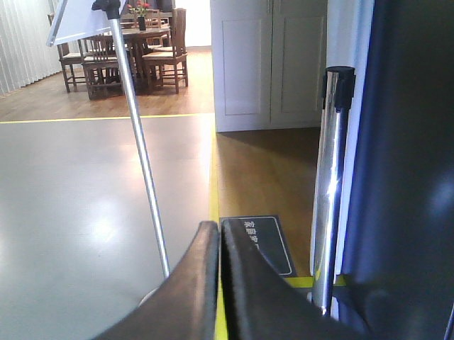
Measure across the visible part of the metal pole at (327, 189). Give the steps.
Physical size: about 7.0 cm
Edge pixels: (315, 188), (340, 190)
Apparent size = sqrt((340 - 315)^2 + (190 - 188)^2) = 25 px
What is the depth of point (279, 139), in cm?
274.3
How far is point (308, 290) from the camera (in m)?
1.317
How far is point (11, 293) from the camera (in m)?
1.401
